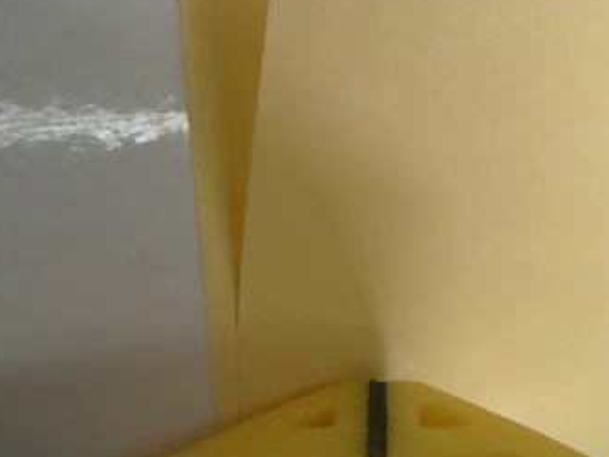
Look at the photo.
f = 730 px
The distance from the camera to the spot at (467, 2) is 8.1 centimeters.
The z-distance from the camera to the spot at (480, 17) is 8.3 centimeters.
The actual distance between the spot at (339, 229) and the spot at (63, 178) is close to 3.2 centimeters.
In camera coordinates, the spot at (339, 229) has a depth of 8.6 centimeters.
